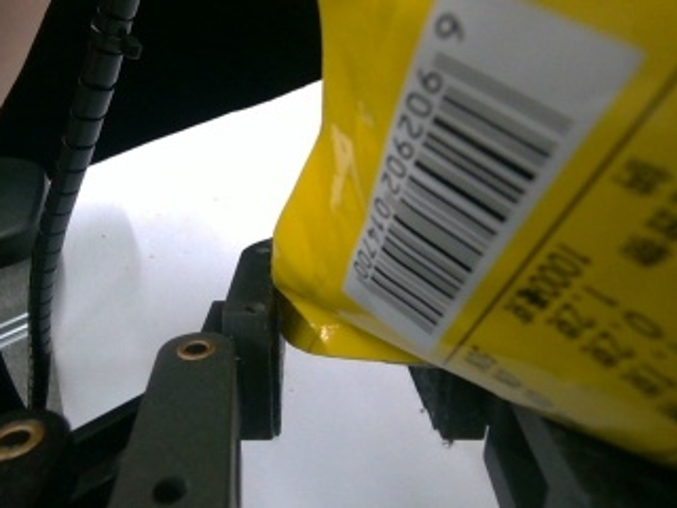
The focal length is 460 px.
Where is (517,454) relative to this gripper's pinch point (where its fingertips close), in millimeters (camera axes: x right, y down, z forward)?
(27, 25, -38)

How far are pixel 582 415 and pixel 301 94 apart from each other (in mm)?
392

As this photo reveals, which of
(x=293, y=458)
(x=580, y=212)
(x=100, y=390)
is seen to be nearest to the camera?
(x=580, y=212)

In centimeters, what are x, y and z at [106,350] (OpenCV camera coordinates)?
(-12.5, 5.2, 23.9)

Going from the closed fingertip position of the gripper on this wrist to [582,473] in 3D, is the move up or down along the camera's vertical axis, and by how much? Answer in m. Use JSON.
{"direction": "down", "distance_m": 0.020}

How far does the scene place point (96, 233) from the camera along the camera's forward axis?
1.005 feet

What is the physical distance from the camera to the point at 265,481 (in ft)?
0.61

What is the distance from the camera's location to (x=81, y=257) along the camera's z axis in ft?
0.95

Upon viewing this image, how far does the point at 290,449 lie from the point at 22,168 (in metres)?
0.21

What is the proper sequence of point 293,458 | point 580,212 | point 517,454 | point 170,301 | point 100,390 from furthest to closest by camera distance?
point 170,301, point 100,390, point 293,458, point 517,454, point 580,212

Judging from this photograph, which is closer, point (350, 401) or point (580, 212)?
point (580, 212)

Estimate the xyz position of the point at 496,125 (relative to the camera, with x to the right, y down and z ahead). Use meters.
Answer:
(0.015, -0.012, 0.045)

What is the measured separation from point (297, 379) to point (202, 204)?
156 mm

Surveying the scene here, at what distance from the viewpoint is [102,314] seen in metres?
0.26

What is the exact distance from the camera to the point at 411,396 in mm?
208

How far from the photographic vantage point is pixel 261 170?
0.34 meters

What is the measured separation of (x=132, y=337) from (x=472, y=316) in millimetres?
229

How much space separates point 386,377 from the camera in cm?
21.5

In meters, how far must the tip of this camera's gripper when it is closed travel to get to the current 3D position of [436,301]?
0.05

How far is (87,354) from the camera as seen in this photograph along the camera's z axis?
0.781 ft

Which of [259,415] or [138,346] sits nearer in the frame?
[259,415]

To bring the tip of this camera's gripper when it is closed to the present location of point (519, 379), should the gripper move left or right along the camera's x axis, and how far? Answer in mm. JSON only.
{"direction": "right", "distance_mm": 22}

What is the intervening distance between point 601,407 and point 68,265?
12.24 inches

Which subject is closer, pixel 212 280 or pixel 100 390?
pixel 100 390

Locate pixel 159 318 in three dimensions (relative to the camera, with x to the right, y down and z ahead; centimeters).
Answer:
(-10.0, 3.6, 25.1)

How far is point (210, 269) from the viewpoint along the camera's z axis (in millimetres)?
273
